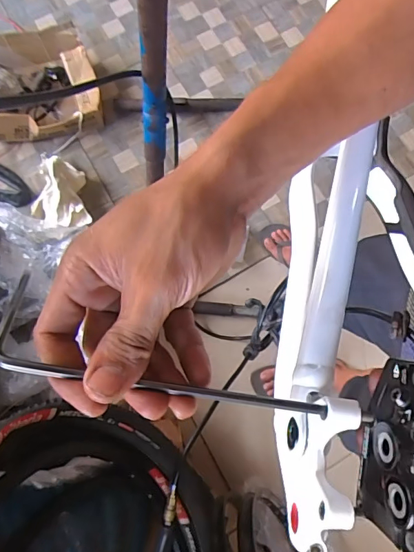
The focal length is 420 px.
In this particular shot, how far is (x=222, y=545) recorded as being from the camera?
0.939m

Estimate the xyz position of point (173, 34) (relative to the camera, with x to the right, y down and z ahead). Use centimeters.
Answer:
(-11.4, -83.4, 141.2)

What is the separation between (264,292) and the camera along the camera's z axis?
130.6cm

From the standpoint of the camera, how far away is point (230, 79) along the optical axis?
55.82 inches

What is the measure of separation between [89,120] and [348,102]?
1.165 m

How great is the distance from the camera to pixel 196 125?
1.373m

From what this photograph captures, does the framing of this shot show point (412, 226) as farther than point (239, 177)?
Yes

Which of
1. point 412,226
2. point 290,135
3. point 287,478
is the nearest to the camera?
point 290,135

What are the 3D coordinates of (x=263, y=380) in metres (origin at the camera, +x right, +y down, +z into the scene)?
(0.159, 0.296, 1.232)

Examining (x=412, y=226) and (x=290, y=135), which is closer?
(x=290, y=135)

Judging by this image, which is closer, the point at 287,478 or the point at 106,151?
the point at 287,478

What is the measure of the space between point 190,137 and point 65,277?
4.079 ft

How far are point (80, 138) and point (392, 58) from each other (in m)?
1.251

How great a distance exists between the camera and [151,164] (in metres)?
0.859

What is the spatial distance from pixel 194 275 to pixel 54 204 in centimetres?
111.7

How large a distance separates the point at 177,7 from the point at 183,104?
1.290 feet

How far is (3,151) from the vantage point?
4.329 ft

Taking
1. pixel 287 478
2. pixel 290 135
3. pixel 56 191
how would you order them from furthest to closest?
pixel 56 191 → pixel 287 478 → pixel 290 135

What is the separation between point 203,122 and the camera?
54.29 inches

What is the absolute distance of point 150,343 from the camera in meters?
0.211

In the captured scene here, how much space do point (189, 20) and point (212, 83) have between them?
249mm

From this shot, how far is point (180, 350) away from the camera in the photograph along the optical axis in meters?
0.241

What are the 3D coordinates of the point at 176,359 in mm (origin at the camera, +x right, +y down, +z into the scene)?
(-17, 46, 238)
